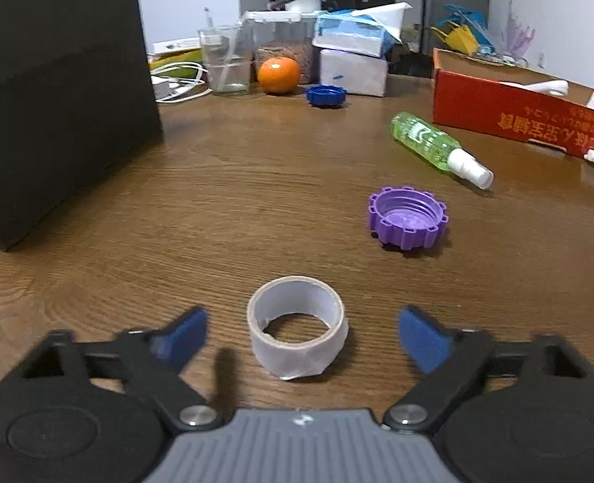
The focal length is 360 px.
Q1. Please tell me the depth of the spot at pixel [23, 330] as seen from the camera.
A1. I'd estimate 17.3cm.

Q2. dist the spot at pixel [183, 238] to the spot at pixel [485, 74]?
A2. Around 58.2cm, point to point.

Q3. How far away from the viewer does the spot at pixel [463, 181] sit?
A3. It's roughly 30.1cm from the lens.

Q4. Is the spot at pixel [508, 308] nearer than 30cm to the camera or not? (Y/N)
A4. Y

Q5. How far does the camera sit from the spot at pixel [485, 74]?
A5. Around 52.7cm.

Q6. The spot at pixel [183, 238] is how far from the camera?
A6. 24.4cm or so.

